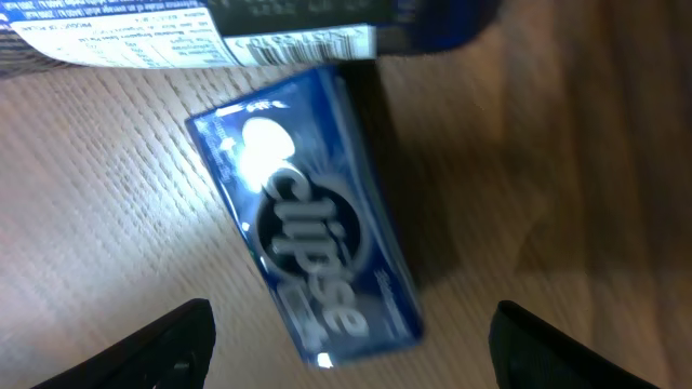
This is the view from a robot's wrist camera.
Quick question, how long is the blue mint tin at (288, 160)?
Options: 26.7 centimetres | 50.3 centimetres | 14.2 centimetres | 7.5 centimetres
7.5 centimetres
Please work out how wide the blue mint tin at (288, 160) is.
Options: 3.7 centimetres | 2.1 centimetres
3.7 centimetres
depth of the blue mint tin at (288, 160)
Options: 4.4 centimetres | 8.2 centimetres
8.2 centimetres
